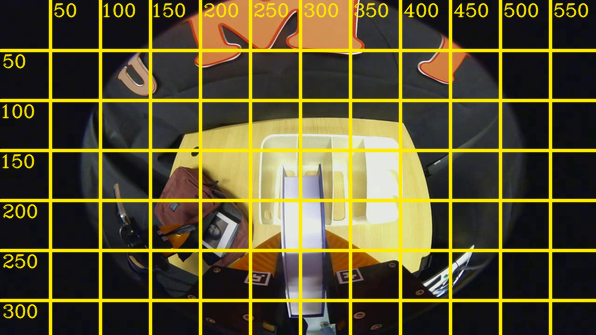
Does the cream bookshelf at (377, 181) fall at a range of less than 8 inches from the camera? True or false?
False
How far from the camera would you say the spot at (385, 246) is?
14.8 inches
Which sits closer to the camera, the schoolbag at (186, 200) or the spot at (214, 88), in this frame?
The spot at (214, 88)
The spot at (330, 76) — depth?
11.5 inches
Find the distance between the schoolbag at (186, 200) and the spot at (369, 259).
20.3 inches
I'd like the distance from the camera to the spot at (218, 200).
15.7 inches
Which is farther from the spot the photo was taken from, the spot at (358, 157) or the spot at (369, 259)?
The spot at (358, 157)
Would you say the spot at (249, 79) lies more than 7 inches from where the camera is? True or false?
True
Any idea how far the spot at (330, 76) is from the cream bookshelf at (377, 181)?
12.2 inches
